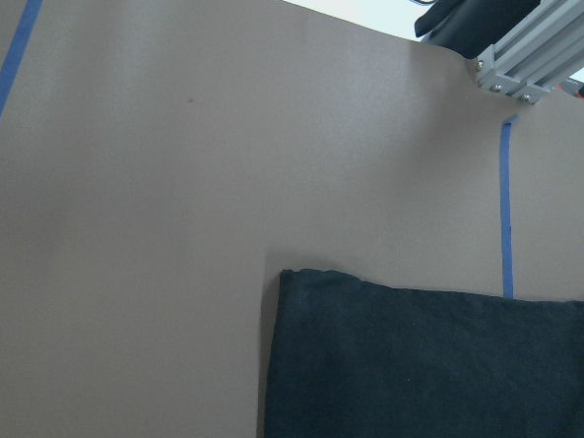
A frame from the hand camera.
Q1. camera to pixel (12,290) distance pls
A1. Somewhere near 27 centimetres.

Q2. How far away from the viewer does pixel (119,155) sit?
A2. The depth is 32 centimetres.

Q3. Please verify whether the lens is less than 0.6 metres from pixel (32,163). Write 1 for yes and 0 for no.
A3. 1

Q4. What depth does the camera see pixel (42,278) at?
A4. It's about 28 centimetres away.

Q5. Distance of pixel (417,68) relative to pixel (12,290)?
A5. Around 36 centimetres.

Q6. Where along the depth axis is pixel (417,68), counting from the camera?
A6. 42 centimetres, roughly.

